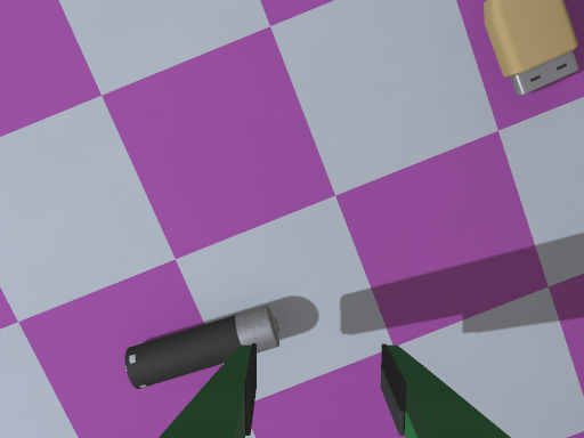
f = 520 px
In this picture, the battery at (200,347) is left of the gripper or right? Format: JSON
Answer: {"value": "left"}
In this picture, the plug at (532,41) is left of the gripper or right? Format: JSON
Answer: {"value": "right"}
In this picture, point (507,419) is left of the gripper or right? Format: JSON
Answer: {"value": "right"}
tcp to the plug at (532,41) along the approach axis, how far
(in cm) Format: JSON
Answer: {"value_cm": 1.7}
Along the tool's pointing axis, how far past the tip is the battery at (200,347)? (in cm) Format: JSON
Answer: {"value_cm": 1.4}
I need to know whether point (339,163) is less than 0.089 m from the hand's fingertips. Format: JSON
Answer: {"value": true}
